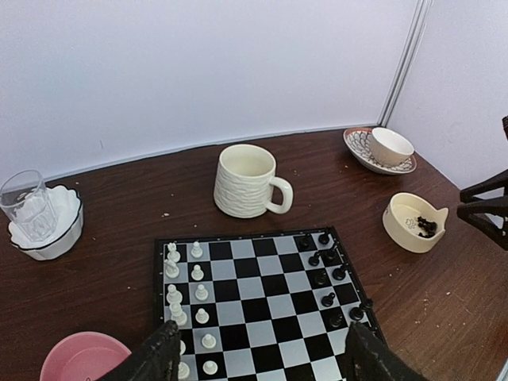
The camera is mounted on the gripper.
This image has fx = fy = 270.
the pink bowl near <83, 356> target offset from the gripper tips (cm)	left: 20.8 / down: 17.4 / forward: 6.5
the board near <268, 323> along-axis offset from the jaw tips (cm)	14.7
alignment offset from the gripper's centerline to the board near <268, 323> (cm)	right: 0.6 / down: 17.4
